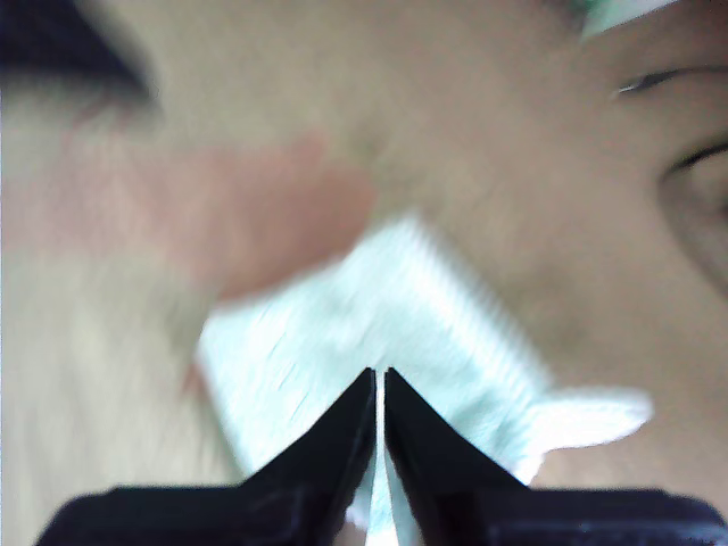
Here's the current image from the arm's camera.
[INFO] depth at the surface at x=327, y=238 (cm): 32.1
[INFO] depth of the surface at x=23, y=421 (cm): 28.4
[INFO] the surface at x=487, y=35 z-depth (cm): 39.1
